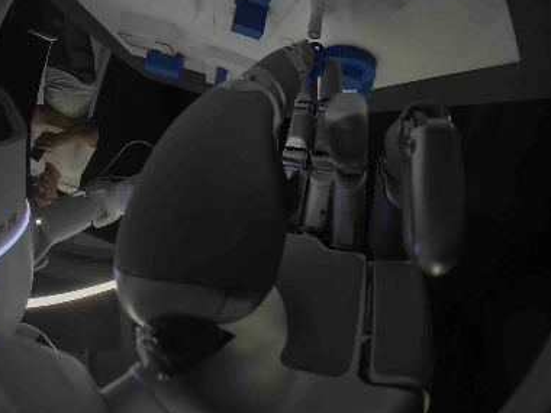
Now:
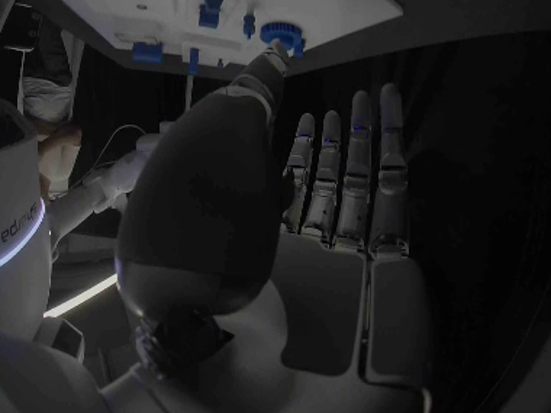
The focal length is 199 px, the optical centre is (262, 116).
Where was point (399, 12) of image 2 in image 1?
[516, 55]
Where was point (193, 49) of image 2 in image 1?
[220, 69]
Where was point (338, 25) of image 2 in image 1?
[430, 61]
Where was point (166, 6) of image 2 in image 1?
out of view
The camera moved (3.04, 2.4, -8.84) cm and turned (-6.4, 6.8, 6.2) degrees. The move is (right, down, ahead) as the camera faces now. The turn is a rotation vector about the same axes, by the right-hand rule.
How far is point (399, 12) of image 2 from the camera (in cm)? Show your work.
Match in image 1: (516, 55)
Lens distortion: too large to triangulate
Estimated depth ≈ 17.7 cm
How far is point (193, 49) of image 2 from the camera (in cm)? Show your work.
Match in image 1: (220, 69)
Lens distortion: too large to triangulate
Estimated depth ≈ 34.0 cm
